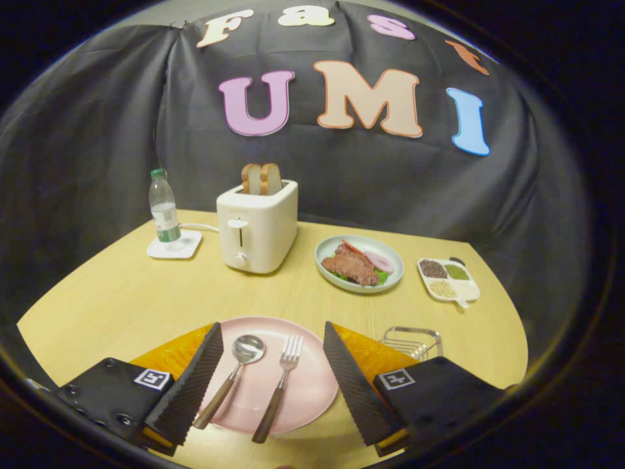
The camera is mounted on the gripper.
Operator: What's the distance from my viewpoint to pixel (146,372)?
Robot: 48 millimetres
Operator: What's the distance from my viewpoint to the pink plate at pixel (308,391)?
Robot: 196 millimetres
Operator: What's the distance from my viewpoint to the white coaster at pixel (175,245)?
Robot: 462 millimetres
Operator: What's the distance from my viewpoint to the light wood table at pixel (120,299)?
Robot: 280 millimetres
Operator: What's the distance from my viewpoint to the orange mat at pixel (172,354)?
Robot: 74 millimetres
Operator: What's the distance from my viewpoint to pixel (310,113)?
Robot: 597 millimetres
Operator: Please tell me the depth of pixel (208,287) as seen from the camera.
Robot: 364 millimetres
